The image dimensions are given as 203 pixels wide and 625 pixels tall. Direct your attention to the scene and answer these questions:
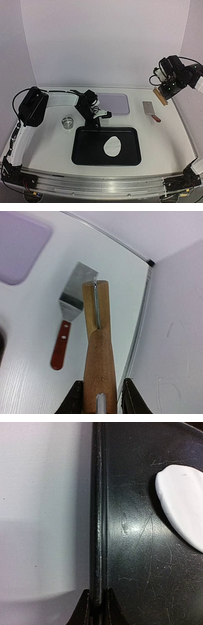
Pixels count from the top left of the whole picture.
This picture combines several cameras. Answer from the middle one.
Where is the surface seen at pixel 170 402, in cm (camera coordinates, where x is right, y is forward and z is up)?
(17.2, 28.8, -22.4)

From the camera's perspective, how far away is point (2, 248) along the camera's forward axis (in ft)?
1.01

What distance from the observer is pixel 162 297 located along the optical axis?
50.7cm

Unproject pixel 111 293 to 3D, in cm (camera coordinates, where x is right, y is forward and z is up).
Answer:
(3.1, 45.0, 6.0)

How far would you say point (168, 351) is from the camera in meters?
0.38

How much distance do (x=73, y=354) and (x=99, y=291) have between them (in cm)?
26.6

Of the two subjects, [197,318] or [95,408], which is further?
[197,318]

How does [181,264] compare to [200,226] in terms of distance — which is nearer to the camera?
[200,226]

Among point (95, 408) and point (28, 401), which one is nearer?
point (95, 408)

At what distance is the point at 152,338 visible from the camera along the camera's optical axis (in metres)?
0.46

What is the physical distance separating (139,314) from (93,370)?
1.382 feet

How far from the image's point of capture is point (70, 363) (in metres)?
0.36

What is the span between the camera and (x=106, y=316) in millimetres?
156

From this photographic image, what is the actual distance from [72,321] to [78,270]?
15.1 cm

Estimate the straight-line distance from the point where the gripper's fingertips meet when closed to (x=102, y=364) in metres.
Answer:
0.02

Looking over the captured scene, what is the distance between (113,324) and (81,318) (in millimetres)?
101

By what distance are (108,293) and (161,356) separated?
0.33m

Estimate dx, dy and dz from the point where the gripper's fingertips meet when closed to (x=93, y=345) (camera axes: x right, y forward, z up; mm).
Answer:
(-8, 30, 24)

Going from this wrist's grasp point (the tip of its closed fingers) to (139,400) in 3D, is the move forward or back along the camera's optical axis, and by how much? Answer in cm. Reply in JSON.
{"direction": "back", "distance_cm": 2.6}

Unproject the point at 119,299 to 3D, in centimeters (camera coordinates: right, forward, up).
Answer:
(5.7, 46.0, 4.1)

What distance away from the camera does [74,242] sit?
417 mm

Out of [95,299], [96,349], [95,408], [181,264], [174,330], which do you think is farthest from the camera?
[181,264]

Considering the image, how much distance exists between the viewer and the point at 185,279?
1.422 ft

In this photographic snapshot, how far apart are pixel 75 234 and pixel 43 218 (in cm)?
12.5

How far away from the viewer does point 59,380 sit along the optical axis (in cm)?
33.8

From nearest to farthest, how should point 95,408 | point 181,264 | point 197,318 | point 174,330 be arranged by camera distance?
1. point 95,408
2. point 197,318
3. point 174,330
4. point 181,264

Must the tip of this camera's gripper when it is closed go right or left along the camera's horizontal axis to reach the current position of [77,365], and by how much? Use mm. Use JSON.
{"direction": "left", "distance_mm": 64}
